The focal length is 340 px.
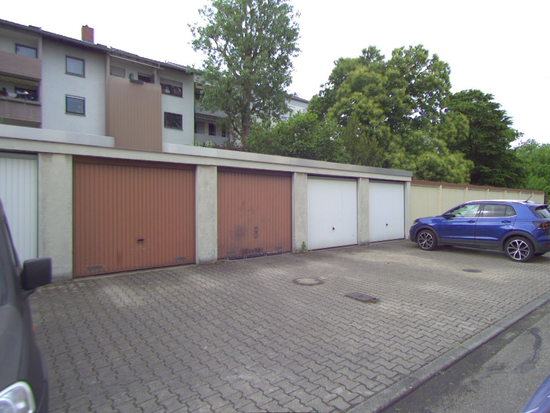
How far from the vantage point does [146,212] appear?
745 centimetres

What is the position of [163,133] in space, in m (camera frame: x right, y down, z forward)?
(-9.22, -5.85, 28.49)

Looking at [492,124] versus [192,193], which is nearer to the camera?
[192,193]

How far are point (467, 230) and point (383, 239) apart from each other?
132 inches

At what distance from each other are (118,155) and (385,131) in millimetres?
18748

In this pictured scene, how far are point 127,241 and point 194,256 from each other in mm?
1536

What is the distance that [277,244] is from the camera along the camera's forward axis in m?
9.64

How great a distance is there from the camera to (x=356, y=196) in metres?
11.7

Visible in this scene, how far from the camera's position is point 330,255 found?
913 centimetres

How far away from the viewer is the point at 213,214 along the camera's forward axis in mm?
8283

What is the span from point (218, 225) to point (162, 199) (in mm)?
1525

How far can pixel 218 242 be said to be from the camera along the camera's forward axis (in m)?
8.49

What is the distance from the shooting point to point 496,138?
30806 mm

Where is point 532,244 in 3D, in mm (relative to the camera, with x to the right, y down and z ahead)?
(6616, 931, 8525)

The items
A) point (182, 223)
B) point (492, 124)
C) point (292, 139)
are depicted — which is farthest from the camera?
point (492, 124)

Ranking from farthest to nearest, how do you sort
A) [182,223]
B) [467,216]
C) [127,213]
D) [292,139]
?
[292,139], [467,216], [182,223], [127,213]

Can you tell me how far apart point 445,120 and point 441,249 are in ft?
57.2

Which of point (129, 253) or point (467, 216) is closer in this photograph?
point (129, 253)

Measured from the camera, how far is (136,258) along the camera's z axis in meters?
7.32

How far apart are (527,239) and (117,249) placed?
32.4 feet

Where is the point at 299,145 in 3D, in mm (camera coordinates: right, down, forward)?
(1223, -2908, 16741)

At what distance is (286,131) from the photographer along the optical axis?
18.3 m
